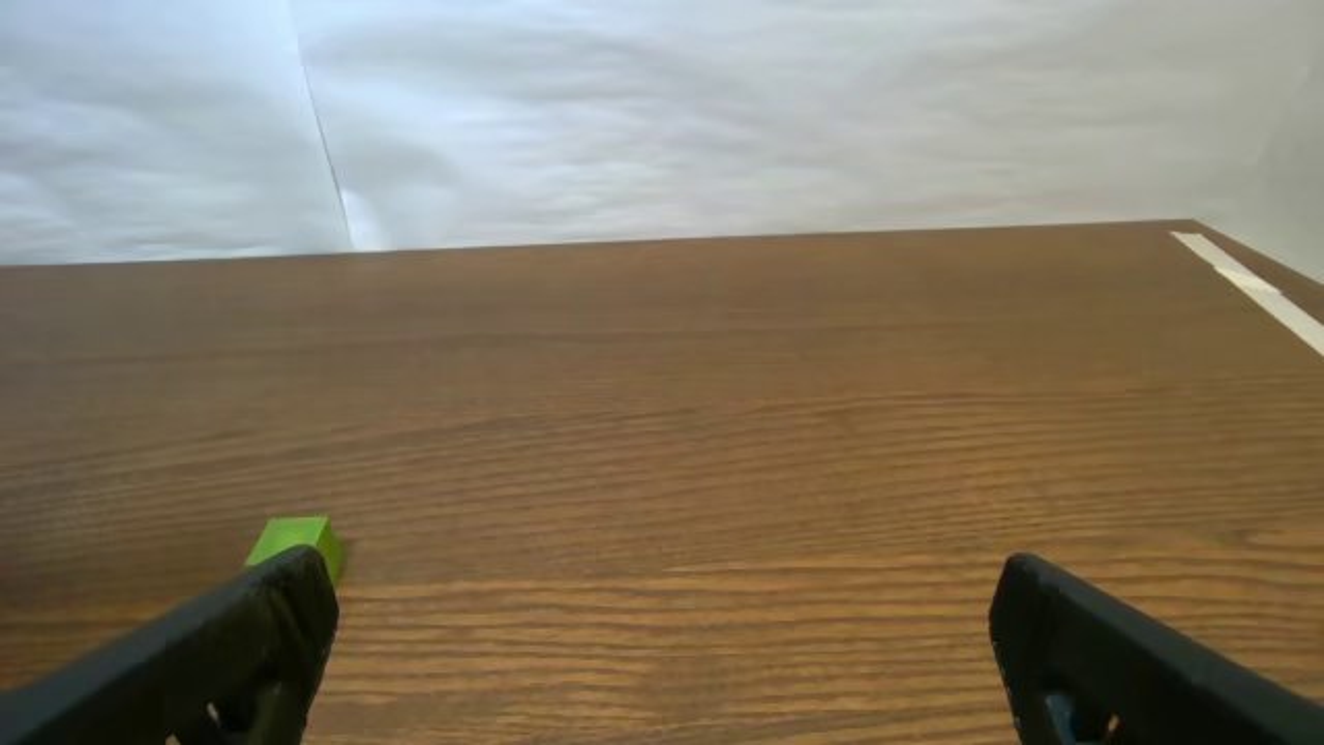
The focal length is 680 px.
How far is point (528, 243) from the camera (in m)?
0.63
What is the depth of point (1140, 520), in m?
0.33
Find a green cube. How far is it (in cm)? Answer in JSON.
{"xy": [292, 530], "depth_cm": 30.4}
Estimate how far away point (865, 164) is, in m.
0.61
